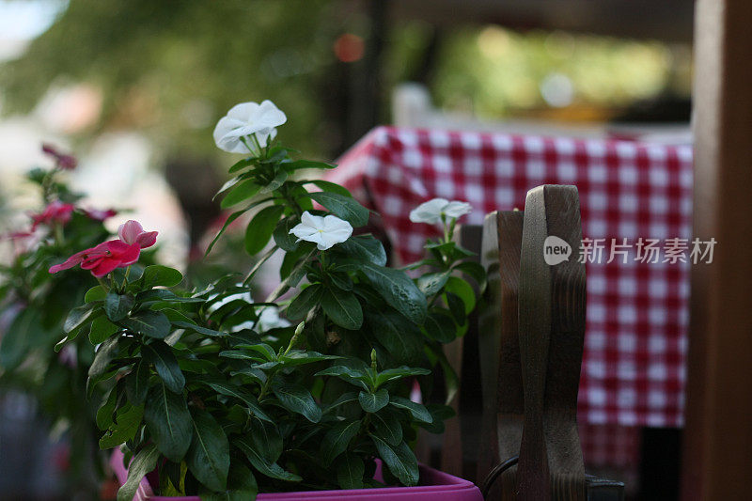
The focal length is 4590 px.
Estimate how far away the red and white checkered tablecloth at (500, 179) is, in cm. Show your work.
Edge pixels: (326, 179), (691, 179)
Real size ≈ 25.0 cm
Size in pixels = 691 - 326 = 365 px
Depth = focal length * real size / size in pixels = 4590 * 25.0 / 365 = 314.4 cm
